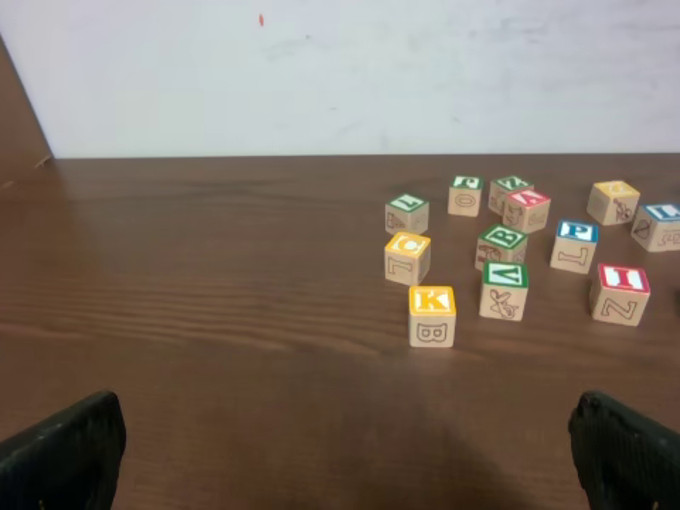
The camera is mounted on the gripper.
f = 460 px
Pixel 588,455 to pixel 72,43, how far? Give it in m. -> Straight line: 0.706 meters.
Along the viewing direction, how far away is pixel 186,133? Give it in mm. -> Somewhere near 636 millimeters.
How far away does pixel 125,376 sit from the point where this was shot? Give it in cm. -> Estimated at 31.5 centimeters.
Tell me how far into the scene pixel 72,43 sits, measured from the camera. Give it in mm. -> Approximately 588 millimeters.
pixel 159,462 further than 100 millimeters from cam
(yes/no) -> Yes
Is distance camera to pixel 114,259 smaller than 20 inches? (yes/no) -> Yes
